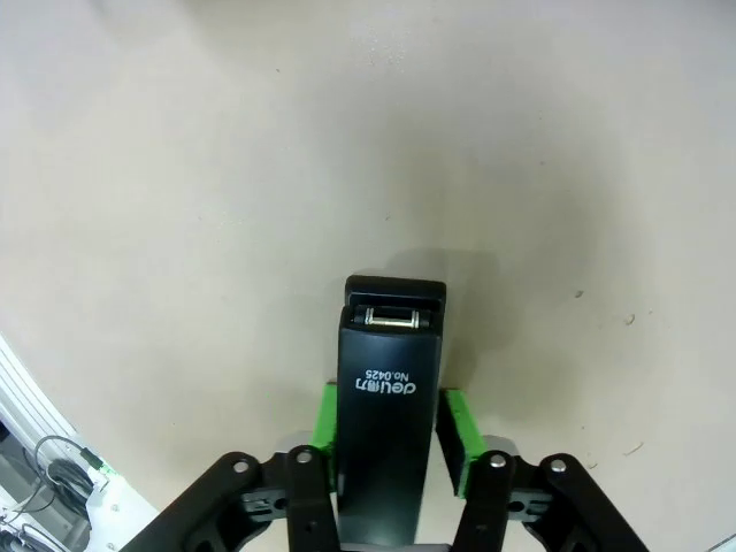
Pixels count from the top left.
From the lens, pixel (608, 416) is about 14 cm away.
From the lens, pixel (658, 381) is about 13 cm away.
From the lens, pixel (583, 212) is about 11 cm away.
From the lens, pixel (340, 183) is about 12 cm away.
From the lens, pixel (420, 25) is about 10 cm away.
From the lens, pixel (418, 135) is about 11 cm away.
